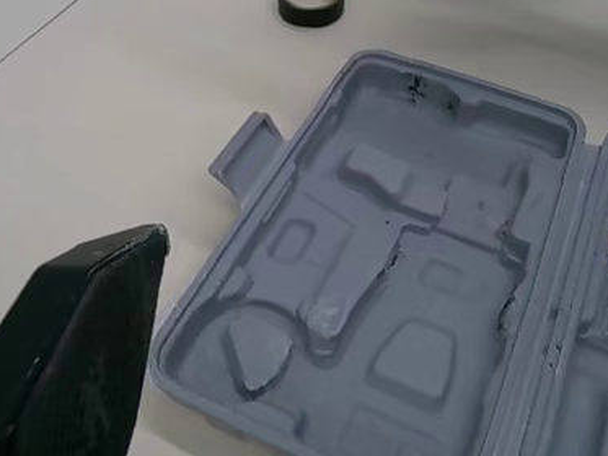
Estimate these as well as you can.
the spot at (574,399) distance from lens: 22.4 centimetres
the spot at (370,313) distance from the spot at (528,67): 18.2 centimetres
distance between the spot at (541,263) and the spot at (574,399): 5.2 centimetres
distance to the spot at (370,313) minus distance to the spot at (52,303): 17.7 centimetres
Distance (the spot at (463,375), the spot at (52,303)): 18.9 centimetres
